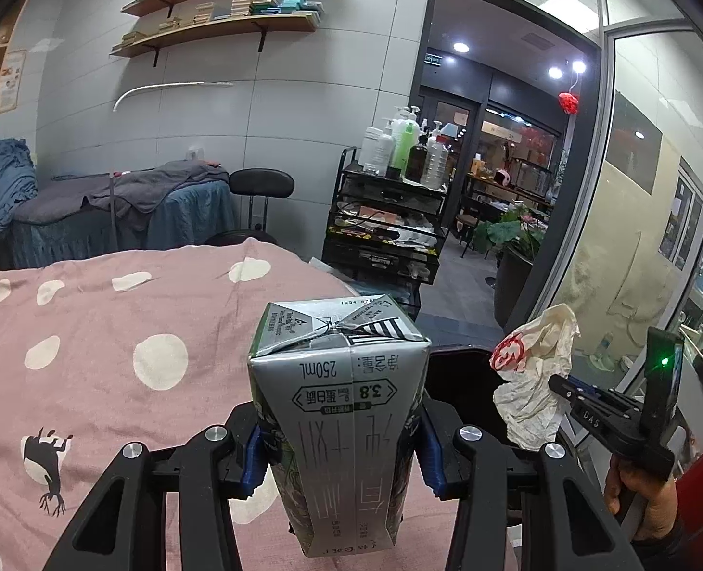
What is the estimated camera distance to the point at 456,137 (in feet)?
12.668

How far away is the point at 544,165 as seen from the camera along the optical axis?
3.747 metres

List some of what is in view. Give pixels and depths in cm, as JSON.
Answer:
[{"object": "black chair", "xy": [260, 192], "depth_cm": 125.8}, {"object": "silver milk carton", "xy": [339, 413], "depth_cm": 7.4}, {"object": "paper bag", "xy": [534, 379], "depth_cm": 27.7}, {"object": "draped massage table", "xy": [118, 206], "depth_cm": 71.1}, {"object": "pink dotted bedspread", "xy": [103, 346], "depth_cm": 25.3}]

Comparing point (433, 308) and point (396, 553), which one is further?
point (433, 308)

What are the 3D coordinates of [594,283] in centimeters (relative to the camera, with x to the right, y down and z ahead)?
(149.6, -4.2, 136.9)

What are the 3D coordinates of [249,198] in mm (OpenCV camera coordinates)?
(-486, -423, 1320)

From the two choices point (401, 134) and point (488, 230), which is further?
point (488, 230)

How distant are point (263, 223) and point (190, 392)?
1.208 m

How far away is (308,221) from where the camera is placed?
143.8cm

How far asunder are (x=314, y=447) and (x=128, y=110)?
2053 mm

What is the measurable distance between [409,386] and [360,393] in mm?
14

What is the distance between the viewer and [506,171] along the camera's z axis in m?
3.781

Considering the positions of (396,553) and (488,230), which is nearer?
(396,553)

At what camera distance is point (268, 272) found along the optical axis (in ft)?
1.365

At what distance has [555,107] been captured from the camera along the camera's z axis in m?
3.233

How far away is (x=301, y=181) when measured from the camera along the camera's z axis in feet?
4.431

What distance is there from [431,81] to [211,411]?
465.4 cm

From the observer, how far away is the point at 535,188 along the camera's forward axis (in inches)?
149.60
